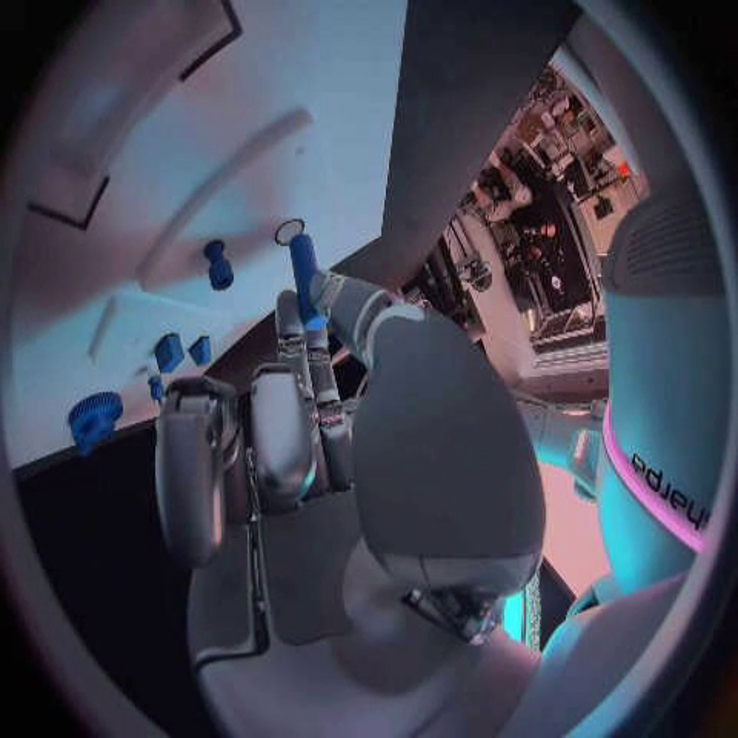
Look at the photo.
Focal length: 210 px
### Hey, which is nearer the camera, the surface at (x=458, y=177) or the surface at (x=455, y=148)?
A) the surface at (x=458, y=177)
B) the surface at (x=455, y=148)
B

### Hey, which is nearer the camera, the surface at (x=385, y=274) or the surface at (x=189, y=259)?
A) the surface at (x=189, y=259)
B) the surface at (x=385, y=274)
A

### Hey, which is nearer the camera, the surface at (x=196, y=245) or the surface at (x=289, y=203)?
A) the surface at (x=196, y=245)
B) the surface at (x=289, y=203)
A

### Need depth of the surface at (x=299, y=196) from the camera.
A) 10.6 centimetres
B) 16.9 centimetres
A

